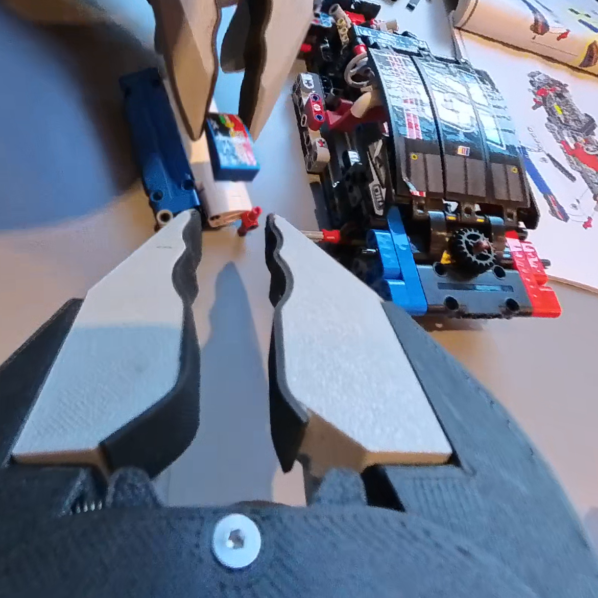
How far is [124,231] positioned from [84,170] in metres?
0.041

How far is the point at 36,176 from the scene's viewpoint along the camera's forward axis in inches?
7.07

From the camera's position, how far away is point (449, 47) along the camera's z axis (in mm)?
367

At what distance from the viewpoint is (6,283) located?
6.26 inches

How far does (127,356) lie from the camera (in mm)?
77

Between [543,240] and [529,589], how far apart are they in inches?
11.32

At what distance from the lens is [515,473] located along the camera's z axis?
0.231 feet

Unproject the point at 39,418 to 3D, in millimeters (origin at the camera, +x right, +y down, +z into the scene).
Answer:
(-43, 20, 64)

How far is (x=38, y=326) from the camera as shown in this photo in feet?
0.521

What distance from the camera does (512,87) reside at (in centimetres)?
36.3

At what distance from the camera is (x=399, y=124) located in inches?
7.41

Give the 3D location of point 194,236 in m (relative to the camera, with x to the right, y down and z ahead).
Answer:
(-0.033, -0.020, 0.123)

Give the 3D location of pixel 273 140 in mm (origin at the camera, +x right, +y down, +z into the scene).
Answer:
(-18, -100, 248)

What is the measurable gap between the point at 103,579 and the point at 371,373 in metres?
0.053

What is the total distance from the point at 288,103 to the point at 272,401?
23.7 centimetres

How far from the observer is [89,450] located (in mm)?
62
